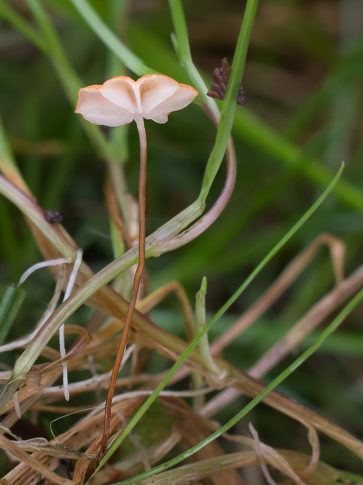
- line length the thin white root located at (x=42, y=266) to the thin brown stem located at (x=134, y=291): 1 cm
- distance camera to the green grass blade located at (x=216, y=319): 6 cm
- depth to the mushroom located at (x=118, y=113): 6 cm
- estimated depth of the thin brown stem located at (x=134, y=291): 6 cm
